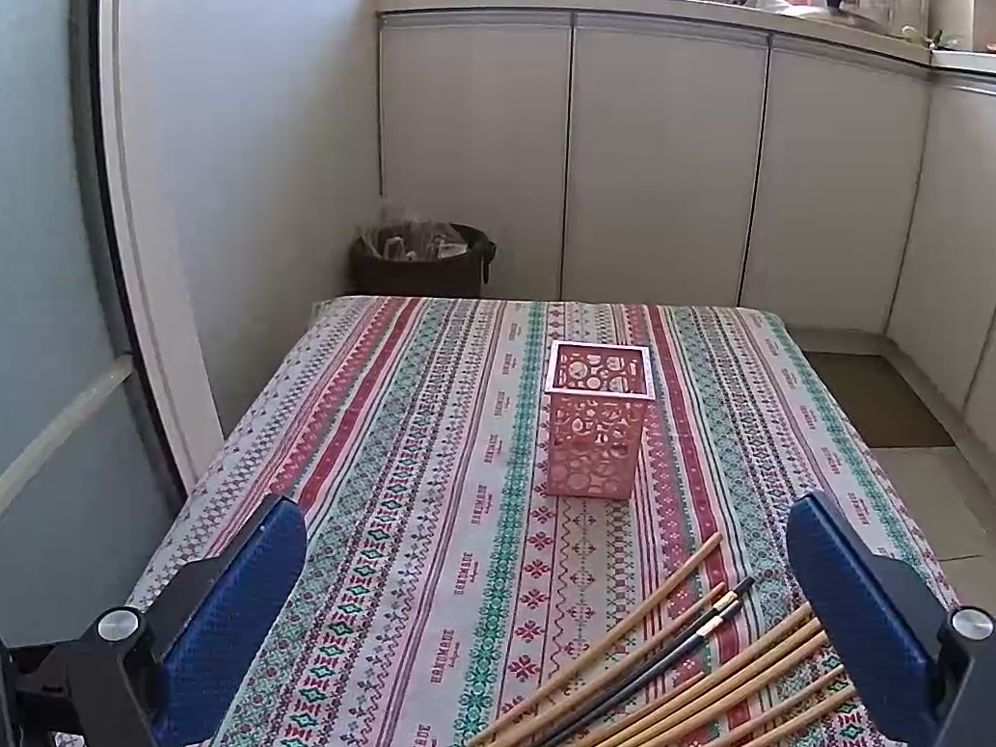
Question: Ranking the dark bin and the pink perforated holder by distance from the camera, which comes out farther?
a. the pink perforated holder
b. the dark bin
Answer: b

Question: Exceeds 13 cm in width: the pink perforated holder?
a. Yes
b. No
Answer: b

Question: I want to know how far the long tan wooden chopstick @ (740, 734) is from the camera.
a. 26.0 cm
b. 5.2 cm
c. 8.9 cm
d. 15.2 cm
Answer: a

Question: Work out how far the pink perforated holder @ (600, 395) is from the long tan wooden chopstick @ (740, 734).
a. 49.1 cm
b. 24.1 cm
Answer: b

Question: Could you tell me how long the pink perforated holder is in the real world?
a. 17.6 cm
b. 8.2 cm
c. 5.6 cm
d. 12.0 cm
Answer: d

